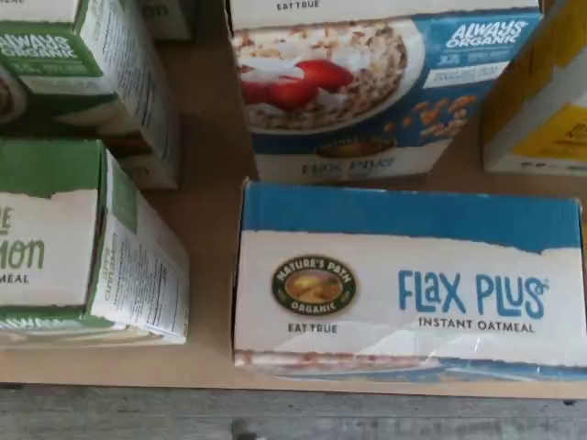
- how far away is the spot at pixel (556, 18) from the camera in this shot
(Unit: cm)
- Somewhere near 30.5 cm.
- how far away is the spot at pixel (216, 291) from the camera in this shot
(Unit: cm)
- Somewhere near 39.2 cm.
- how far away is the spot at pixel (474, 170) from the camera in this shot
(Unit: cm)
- Somewhere near 42.2 cm.
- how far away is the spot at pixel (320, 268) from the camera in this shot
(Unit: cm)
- Somewhere near 19.2 cm.
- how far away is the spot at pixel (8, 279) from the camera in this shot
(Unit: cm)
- Somewhere near 18.9 cm.
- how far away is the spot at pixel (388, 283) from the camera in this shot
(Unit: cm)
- Somewhere near 19.0 cm.
